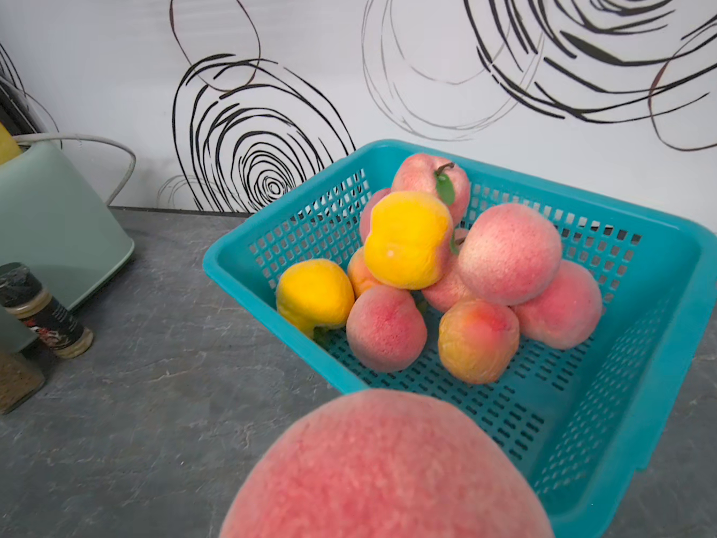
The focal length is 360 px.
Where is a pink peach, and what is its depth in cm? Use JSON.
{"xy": [509, 258], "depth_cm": 24.8}
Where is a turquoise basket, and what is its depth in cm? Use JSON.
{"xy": [655, 256], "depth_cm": 28.9}
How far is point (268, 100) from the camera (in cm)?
50.0
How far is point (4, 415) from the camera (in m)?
0.38
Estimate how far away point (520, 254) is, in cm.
24.5
